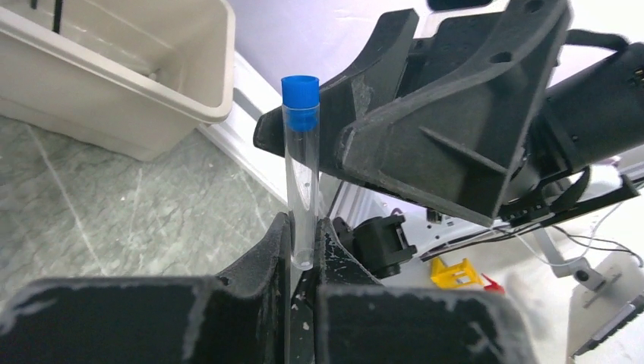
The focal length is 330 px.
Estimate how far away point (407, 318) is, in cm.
3.2
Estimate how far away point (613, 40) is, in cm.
18.6
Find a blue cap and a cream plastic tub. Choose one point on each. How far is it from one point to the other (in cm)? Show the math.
Blue cap: at (301, 86), depth ≈ 10.2 cm
Cream plastic tub: at (119, 83), depth ≈ 26.4 cm
Gap in the image plane ≈ 16.6 cm
Depth gap = 26.4 − 10.2 = 16.2 cm
Distance = √(gap in the image plane² + depth gap²) = √(16.6² + 16.2²) = 23.2 cm
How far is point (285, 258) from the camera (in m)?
0.10
